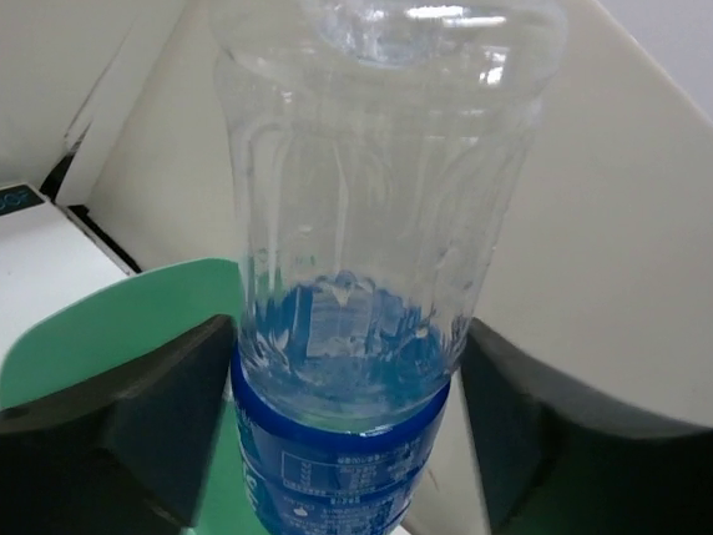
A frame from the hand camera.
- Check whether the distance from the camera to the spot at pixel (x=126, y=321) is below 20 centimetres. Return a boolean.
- False
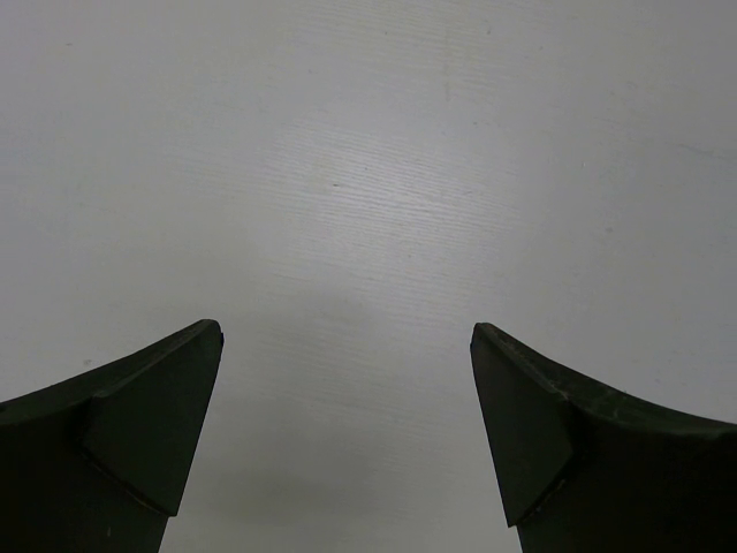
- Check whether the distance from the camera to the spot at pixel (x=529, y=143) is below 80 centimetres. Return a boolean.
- True
